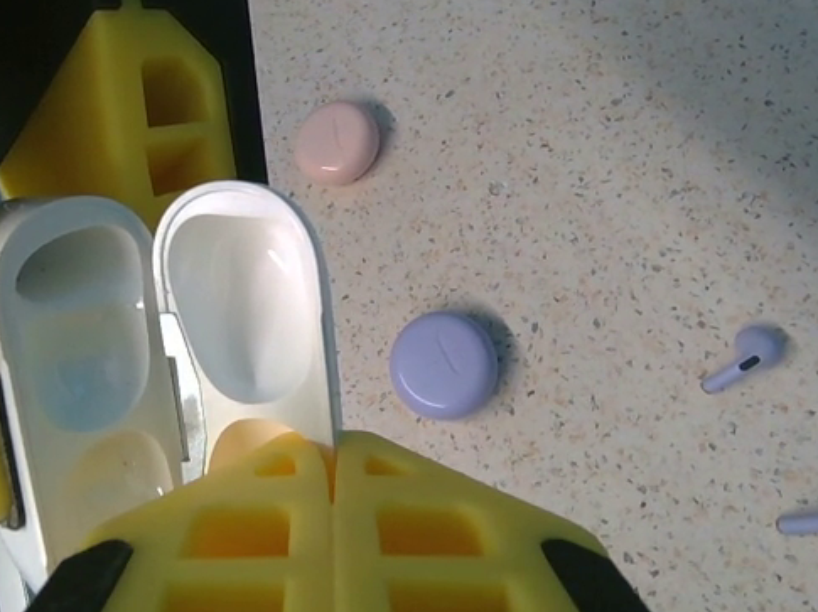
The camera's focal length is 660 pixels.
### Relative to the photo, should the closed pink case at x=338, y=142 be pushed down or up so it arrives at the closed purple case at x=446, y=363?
Down

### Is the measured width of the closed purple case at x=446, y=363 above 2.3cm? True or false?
True

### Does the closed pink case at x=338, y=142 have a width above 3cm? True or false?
True

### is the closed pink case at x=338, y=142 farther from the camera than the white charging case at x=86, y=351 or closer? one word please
Farther

